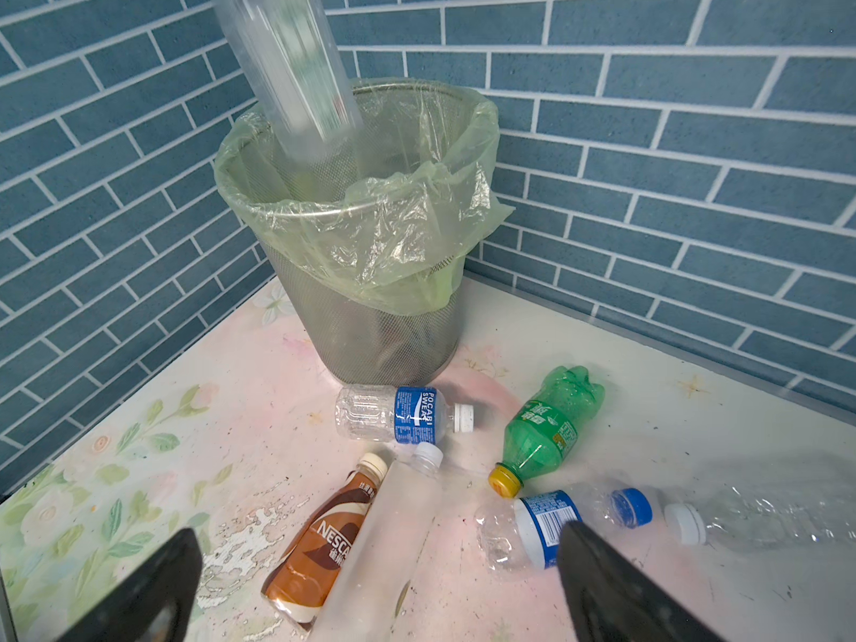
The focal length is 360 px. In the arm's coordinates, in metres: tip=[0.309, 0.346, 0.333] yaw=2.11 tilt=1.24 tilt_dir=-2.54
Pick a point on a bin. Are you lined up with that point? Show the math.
Bin: at (381, 333)
Going straight down, the gripper lands: below the picture
Gap right in the picture ~ -0.023 m
Gap up in the picture ~ 0.256 m
Picture right, in the arm's axes = (cos(yaw), sin(yaw)) = (cos(2.11), sin(2.11)) = (-0.513, 0.858)
Picture up, in the arm's axes = (-sin(yaw), cos(yaw)) = (-0.858, -0.513)
Move = gap right * picture right + gap up * picture up = -0.023 * (-0.513, 0.858) + 0.256 * (-0.858, -0.513) = (-0.208, -0.151) m
Target = tip + move = (0.309, 0.346) + (-0.208, -0.151) = (0.101, 0.195) m
Length of the move = sqrt((-0.208)**2 + (-0.151)**2) = 0.257 m
Lined up (within 0.02 m)? 0.257 >= 0.02, so no
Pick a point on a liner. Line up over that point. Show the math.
Liner: at (407, 250)
Going straight down, the gripper lands: below the picture
Gap right in the picture ~ 0.019 m
Gap up in the picture ~ 0.201 m
Picture right, in the arm's axes = (cos(yaw), sin(yaw)) = (cos(2.11), sin(2.11)) = (-0.513, 0.858)
Picture up, in the arm's axes = (-sin(yaw), cos(yaw)) = (-0.858, -0.513)
Move = gap right * picture right + gap up * picture up = 0.019 * (-0.513, 0.858) + 0.201 * (-0.858, -0.513) = (-0.182, -0.087) m
Target = tip + move = (0.309, 0.346) + (-0.182, -0.087) = (0.127, 0.259) m
Length of the move = sqrt((-0.182)**2 + (-0.087)**2) = 0.202 m
Lined up already (within 0.02 m)? 0.202 >= 0.02, so no
